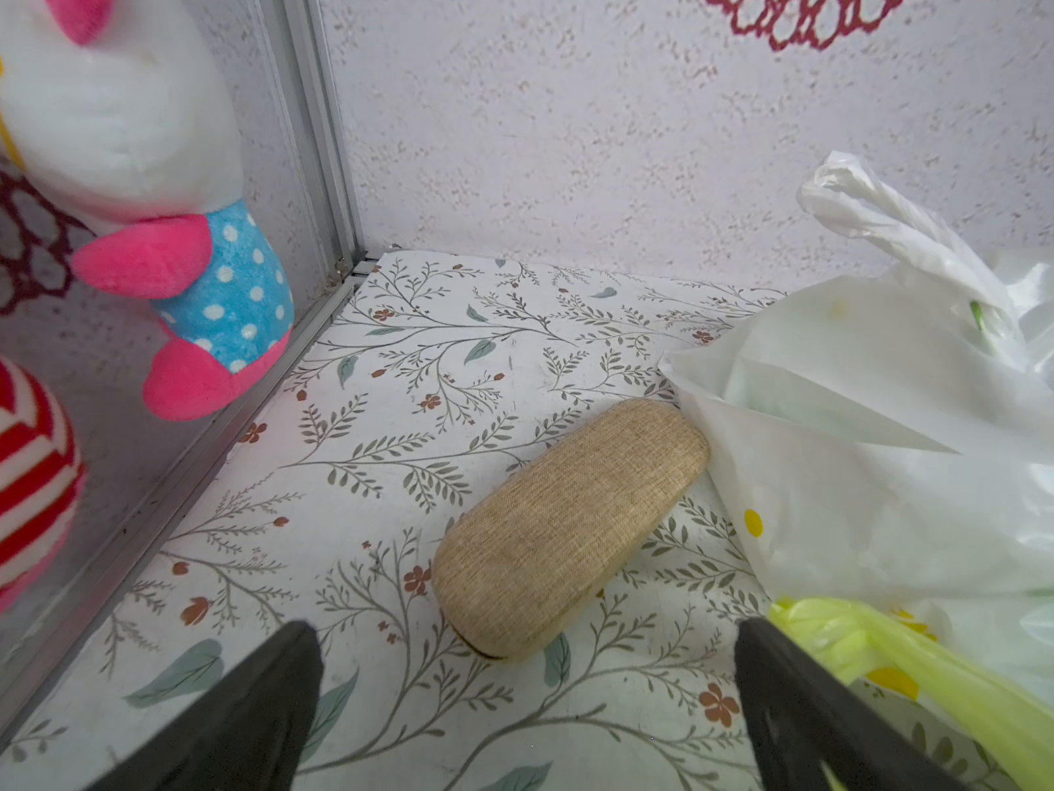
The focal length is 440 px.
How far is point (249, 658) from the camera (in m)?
0.080
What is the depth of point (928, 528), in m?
0.143
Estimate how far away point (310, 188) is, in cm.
39.8
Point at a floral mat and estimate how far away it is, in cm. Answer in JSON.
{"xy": [416, 412], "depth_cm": 27.1}
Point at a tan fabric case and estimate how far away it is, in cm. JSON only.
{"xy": [569, 527], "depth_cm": 18.2}
